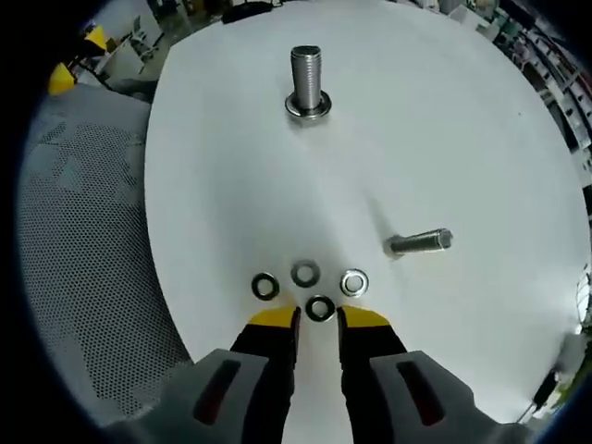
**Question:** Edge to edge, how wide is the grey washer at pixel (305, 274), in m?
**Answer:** 0.020 m

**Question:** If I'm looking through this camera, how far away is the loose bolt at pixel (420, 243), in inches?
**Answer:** 3.4 in

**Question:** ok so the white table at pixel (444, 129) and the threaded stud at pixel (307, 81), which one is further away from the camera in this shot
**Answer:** the white table

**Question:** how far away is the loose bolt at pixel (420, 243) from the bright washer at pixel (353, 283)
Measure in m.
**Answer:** 0.056 m

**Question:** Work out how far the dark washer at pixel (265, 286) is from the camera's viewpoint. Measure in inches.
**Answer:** 5.0 in

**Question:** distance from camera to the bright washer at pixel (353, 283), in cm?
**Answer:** 12.6 cm

